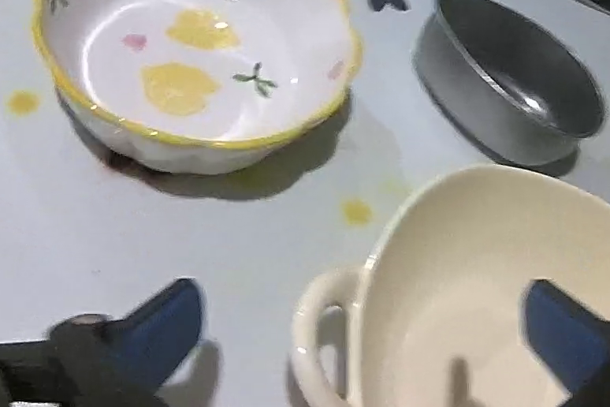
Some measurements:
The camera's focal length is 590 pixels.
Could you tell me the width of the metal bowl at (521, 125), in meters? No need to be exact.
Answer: It measures about 0.10 m.
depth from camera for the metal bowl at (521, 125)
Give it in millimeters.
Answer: 298 mm, roughly.
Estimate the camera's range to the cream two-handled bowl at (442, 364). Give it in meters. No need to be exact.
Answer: Somewhere near 0.23 m.
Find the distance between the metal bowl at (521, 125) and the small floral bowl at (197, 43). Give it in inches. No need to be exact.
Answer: My estimate is 7 in.
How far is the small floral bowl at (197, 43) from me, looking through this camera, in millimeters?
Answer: About 281 mm.
